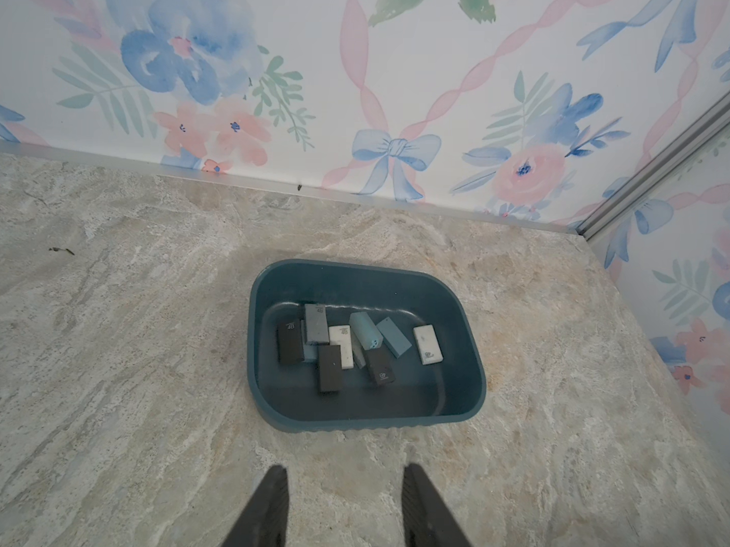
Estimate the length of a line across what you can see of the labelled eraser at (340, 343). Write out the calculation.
Physical span ~ 4.6 cm
Opposite edges: (339, 325), (343, 368)
Span in pixels = sqrt((343 - 339)**2 + (368 - 325)**2) = 43 px
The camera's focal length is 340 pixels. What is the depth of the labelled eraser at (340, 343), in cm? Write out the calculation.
Depth = focal length * physical span / span in pixels = 340 * 4.6 / 43 = 36.4 cm
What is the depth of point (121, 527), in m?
0.260
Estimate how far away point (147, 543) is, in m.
0.260
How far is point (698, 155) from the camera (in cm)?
59.7
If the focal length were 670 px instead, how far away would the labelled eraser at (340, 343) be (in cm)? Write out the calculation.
Depth = focal length * physical span / span in pixels = 670 * 4.6 / 43 = 71.7 cm
